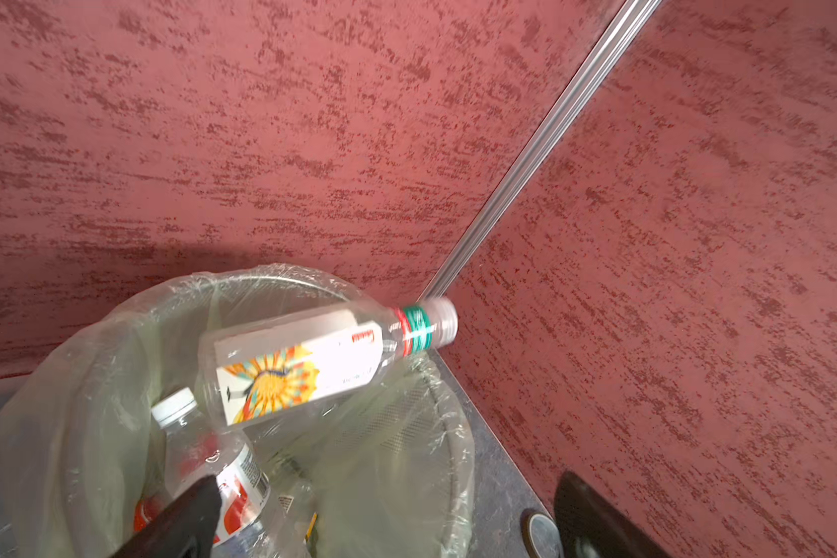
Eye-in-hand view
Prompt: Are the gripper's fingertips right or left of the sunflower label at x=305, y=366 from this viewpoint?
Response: right

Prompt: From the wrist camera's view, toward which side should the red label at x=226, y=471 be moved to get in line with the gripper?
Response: right

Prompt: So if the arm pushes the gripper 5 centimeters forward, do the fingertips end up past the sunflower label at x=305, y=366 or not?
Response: No

